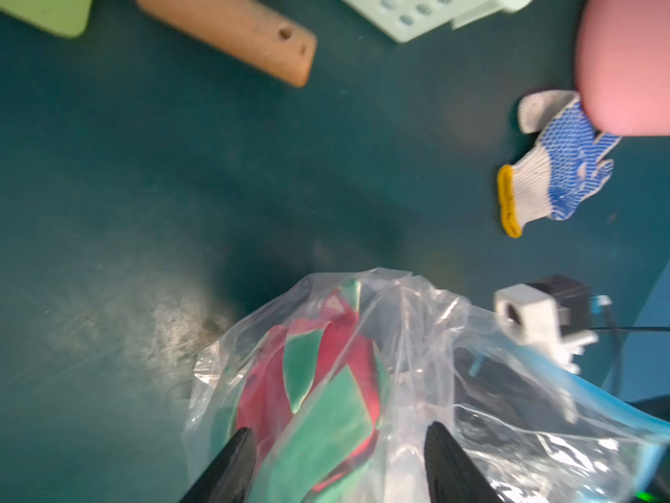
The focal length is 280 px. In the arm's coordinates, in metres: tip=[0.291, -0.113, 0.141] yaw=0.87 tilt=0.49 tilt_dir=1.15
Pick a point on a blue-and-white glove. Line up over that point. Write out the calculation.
Blue-and-white glove: at (563, 172)
Where the gripper would land: (259, 284)
Offset right in the picture ≈ 0.281 m
Offset up in the picture ≈ 0.068 m
Picture right, in the arm's axes = (cos(yaw), sin(yaw)) = (cos(0.87), sin(0.87)) = (0.645, 0.764)
Picture up, in the arm's axes = (-sin(yaw), cos(yaw)) = (-0.764, 0.645)
Move = offset right · picture right + offset up · picture up = 0.281 · (0.645, 0.764) + 0.068 · (-0.764, 0.645) = (0.129, 0.259) m
Target = tip + move = (0.291, -0.113) + (0.129, 0.259) = (0.420, 0.146) m
Distance to move = √(0.129² + 0.259²) = 0.289 m
Lined up before moving (within 0.02 m)? 0.289 ≥ 0.02, so no
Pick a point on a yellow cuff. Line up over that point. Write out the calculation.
Yellow cuff: at (512, 227)
Where the gripper would land: (259, 284)
Offset right in the picture ≈ 0.256 m
Offset up in the picture ≈ 0.016 m
Picture right, in the arm's axes = (cos(yaw), sin(yaw)) = (cos(0.87), sin(0.87)) = (0.645, 0.764)
Picture up, in the arm's axes = (-sin(yaw), cos(yaw)) = (-0.764, 0.645)
Move = offset right · picture right + offset up · picture up = 0.256 · (0.645, 0.764) + 0.016 · (-0.764, 0.645) = (0.153, 0.206) m
Target = tip + move = (0.291, -0.113) + (0.153, 0.206) = (0.444, 0.093) m
Distance to move = √(0.153² + 0.206²) = 0.257 m
Lined up before moving (within 0.02 m)? 0.257 ≥ 0.02, so no
